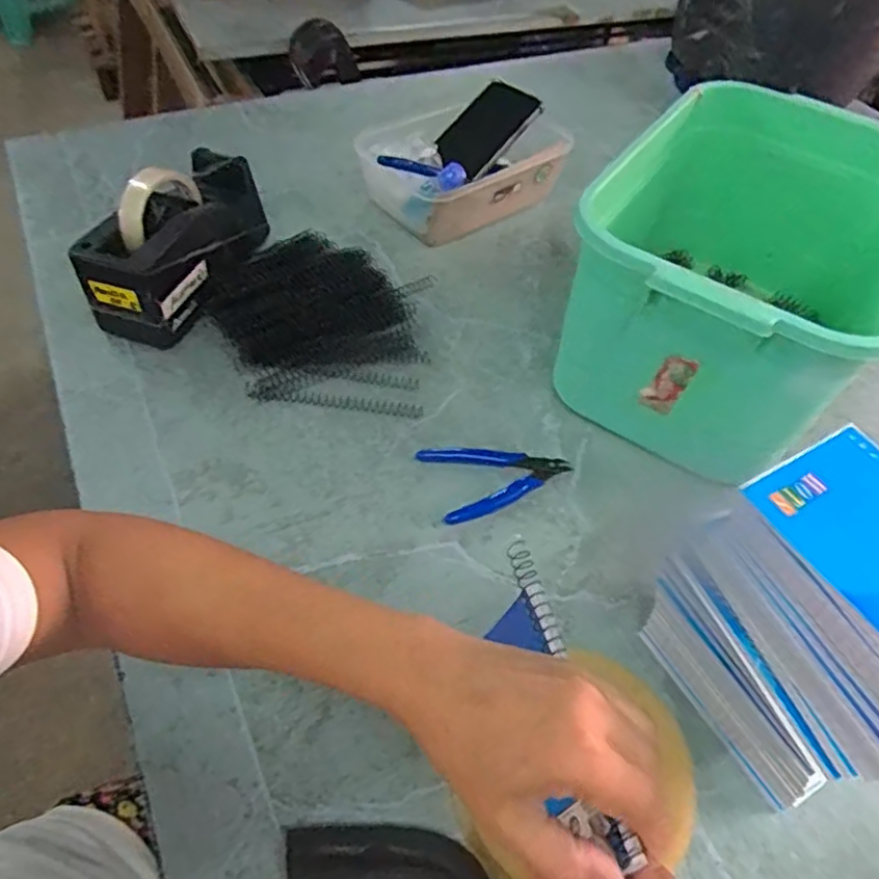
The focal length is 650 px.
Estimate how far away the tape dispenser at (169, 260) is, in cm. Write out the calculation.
Endpoints: (246, 158), (100, 327)
Physical size ≈ 21.9 cm
Apparent size = sqrt((246 - 100)^2 + (327 - 158)^2) = 223 px
Depth = focal length * physical size / apparent size = 650 * 21.9 / 223 = 63.8 cm
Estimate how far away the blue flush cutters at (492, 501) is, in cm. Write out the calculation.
Endpoints: (416, 460), (566, 461)
Physical size ≈ 12.6 cm
Apparent size = sqrt((566 - 416)^2 + (461 - 460)^2) = 150 px
Depth = focal length * physical size / apparent size = 650 * 12.6 / 150 = 54.6 cm
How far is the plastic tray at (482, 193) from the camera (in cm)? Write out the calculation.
Endpoints: (371, 199), (560, 127)
Physical size ≈ 24.5 cm
Apparent size = sqrt((560 - 371)^2 + (199 - 127)^2) = 202 px
Depth = focal length * physical size / apparent size = 650 * 24.5 / 202 = 78.8 cm
